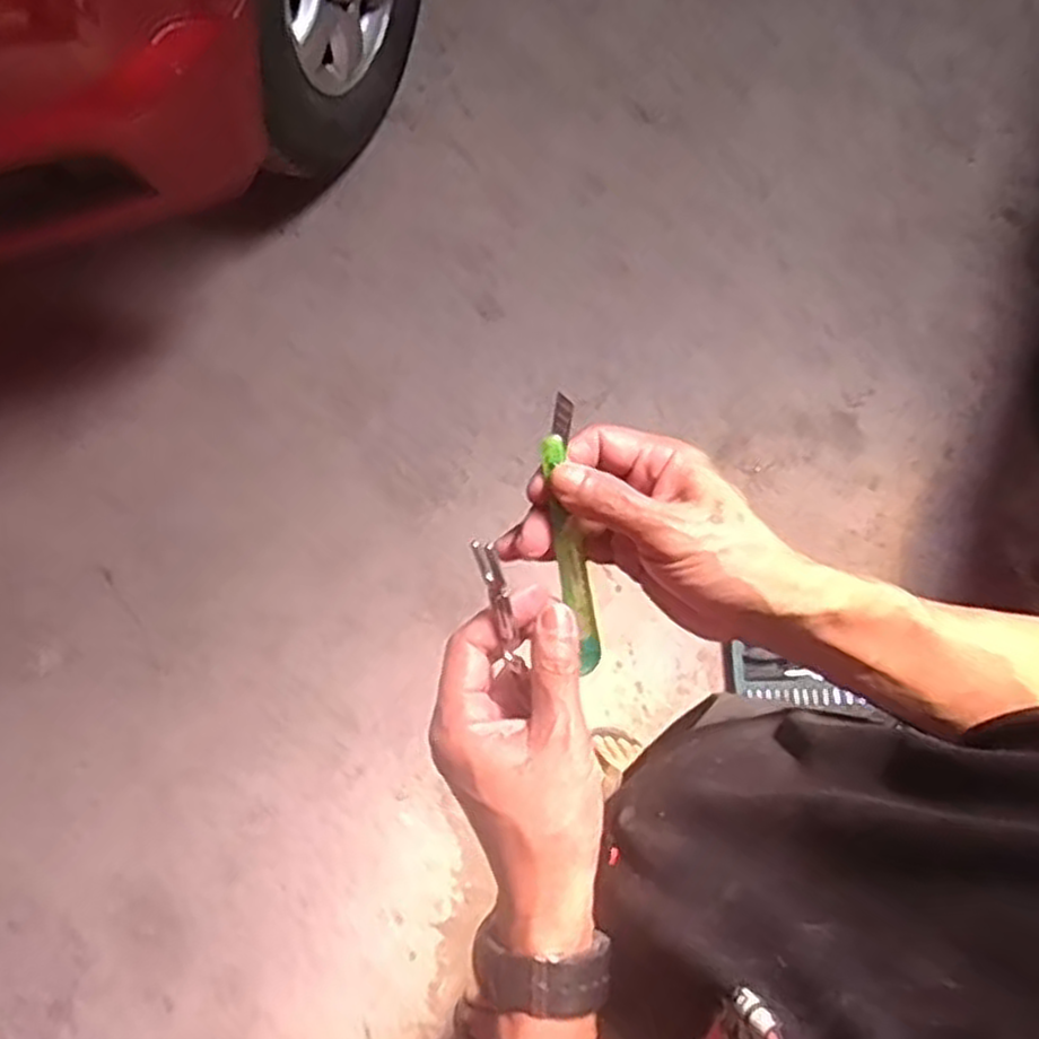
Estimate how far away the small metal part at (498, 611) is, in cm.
41.2
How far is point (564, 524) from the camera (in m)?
0.428
